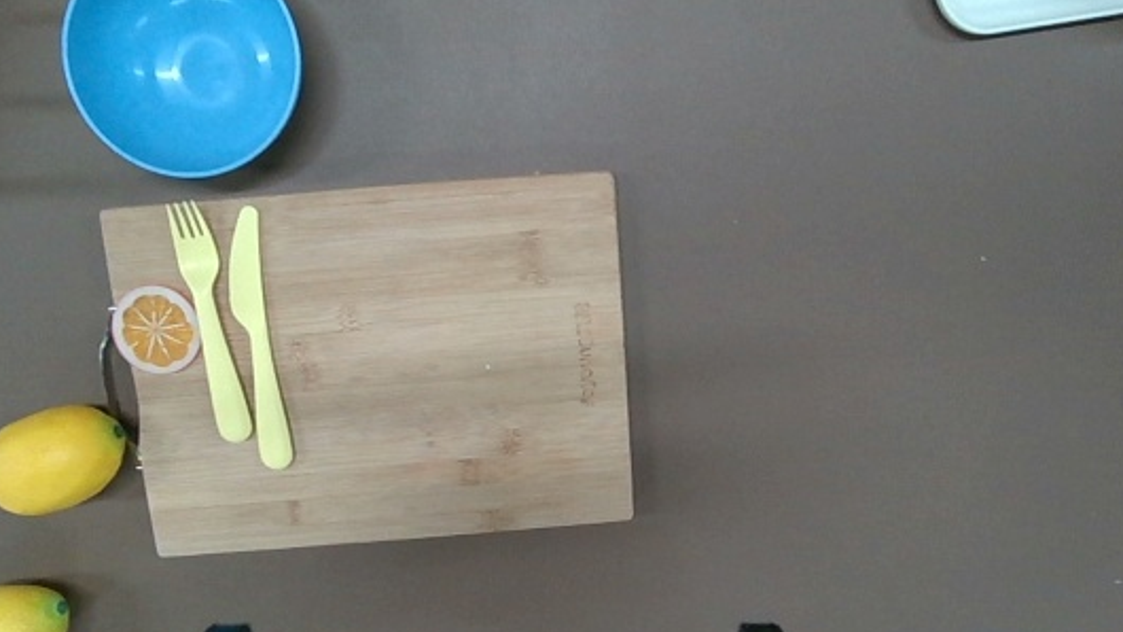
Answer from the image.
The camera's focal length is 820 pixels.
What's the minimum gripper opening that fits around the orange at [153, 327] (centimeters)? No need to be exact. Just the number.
5
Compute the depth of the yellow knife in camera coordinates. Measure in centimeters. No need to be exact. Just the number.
52
